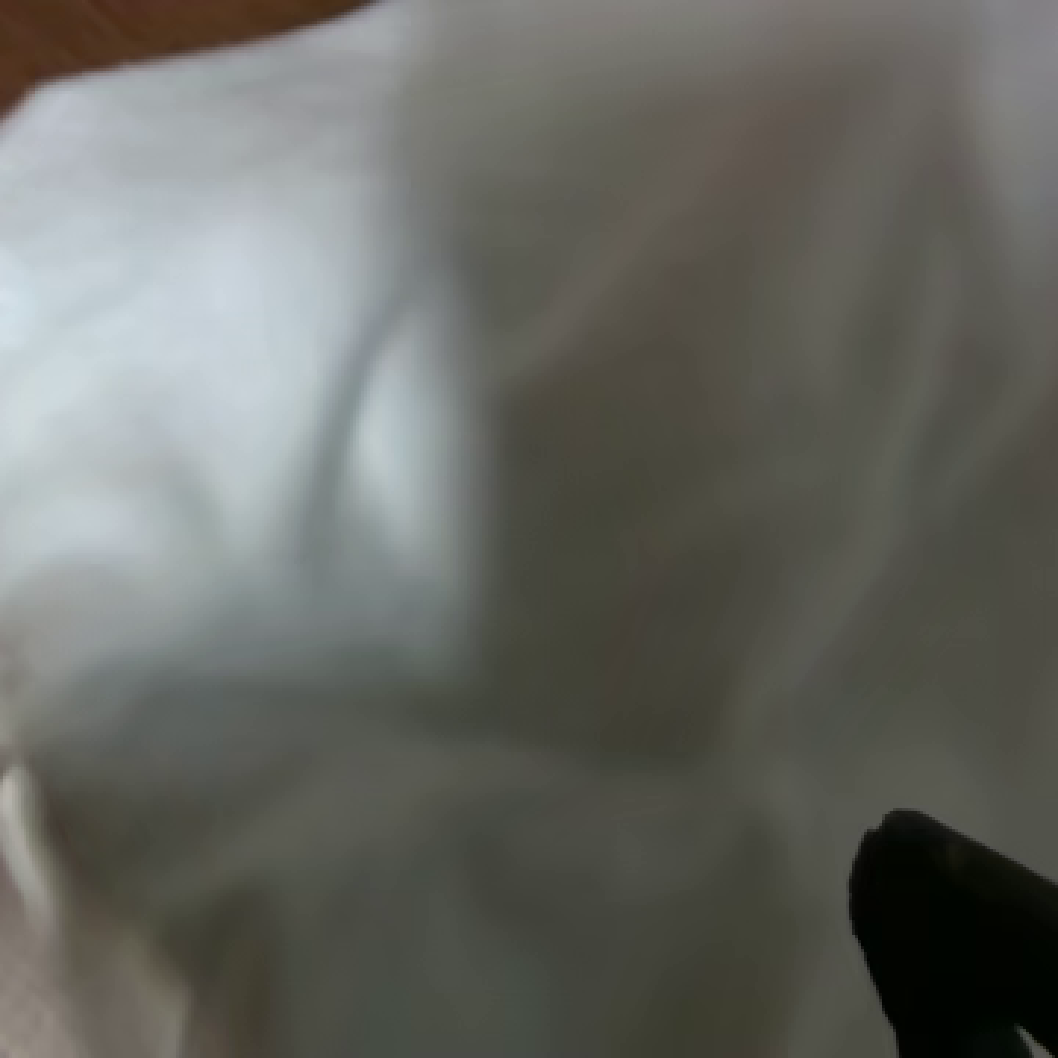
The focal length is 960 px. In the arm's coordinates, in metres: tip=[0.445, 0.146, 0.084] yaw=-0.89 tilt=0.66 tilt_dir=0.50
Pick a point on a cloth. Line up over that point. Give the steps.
Cloth: pixel (571, 439)
Where the gripper would land: (348, 798)
Gap right in the picture ≈ 0.042 m
Gap up in the picture ≈ 0.068 m
Picture right, in the arm's axes = (cos(yaw), sin(yaw)) = (cos(-0.89), sin(-0.89)) = (0.629, -0.777)
Picture up, in the arm's axes = (-sin(yaw), cos(yaw)) = (0.777, 0.629)
Move = gap right × picture right + gap up × picture up = 0.042 × (0.629, -0.777) + 0.068 × (0.777, 0.629) = (0.079, 0.010) m
Target = tip + move = (0.445, 0.146) + (0.079, 0.010) = (0.524, 0.156) m
Length of the move = √(0.079² + 0.010²) = 0.080 m
Lined up before the move (within 0.02 m)? 0.080 ≥ 0.02, so no
